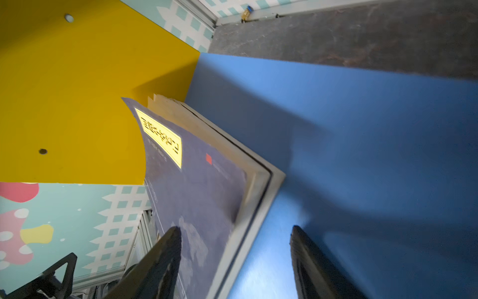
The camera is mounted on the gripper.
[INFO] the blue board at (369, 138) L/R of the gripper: right
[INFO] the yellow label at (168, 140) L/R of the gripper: left
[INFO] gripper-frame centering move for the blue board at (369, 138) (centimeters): 6.7 to the right, 5.3 up
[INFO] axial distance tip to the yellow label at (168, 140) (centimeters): 8.2
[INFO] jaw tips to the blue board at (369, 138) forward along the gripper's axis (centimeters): 1.2
